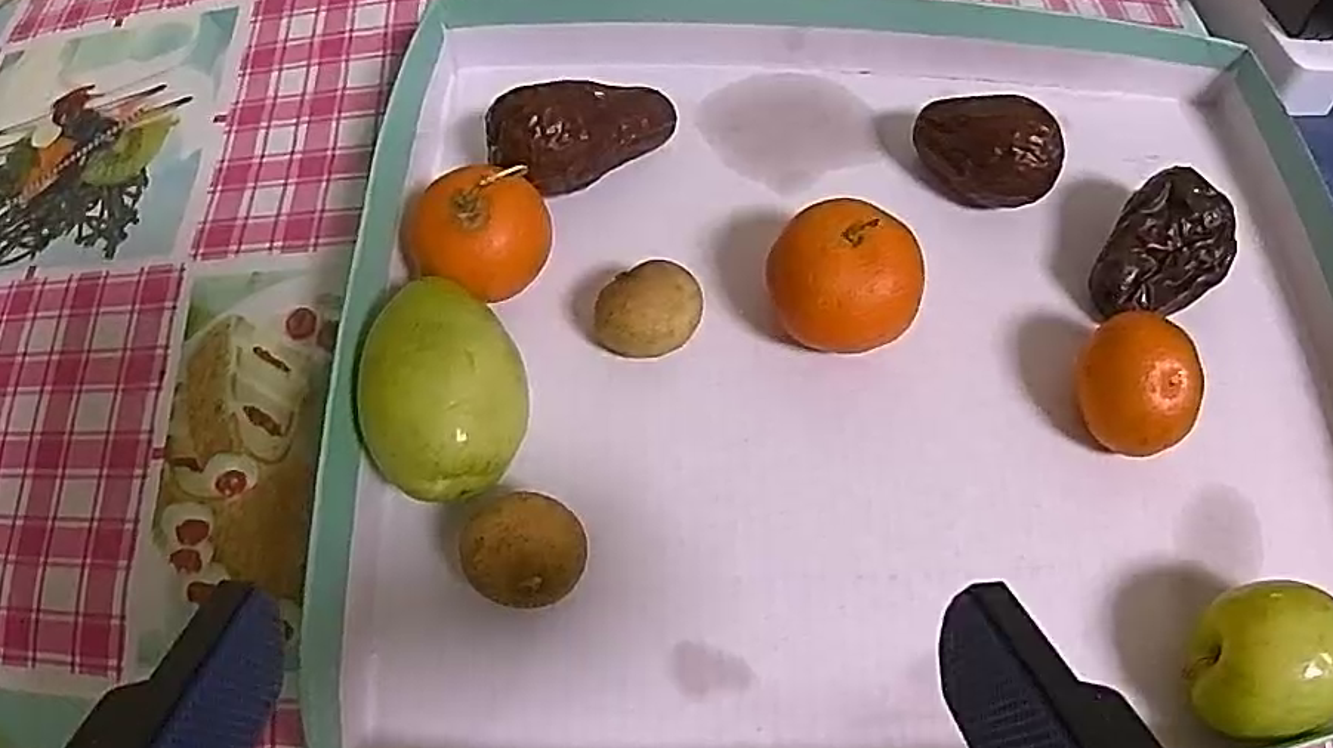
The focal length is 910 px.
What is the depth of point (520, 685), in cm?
19.2
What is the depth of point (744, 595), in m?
0.201
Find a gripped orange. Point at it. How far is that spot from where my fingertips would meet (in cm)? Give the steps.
Where the fingertips would meet: at (611, 596), depth ≈ 12.9 cm
Gripped orange: at (481, 228), depth ≈ 22.1 cm
Forward = object depth - fingertip depth = 22.1 - 12.9 = 9.2 cm
Right of the fingertips ≈ -3.1 cm
Down from the fingertips ≈ -6.5 cm
Total distance = √(forward² + right² + down²) = √(9.2² + (-3.1)² + (-6.5)²) = 11.7 cm
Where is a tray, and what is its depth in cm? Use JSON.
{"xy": [786, 515], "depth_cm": 21.1}
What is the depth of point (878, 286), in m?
0.209
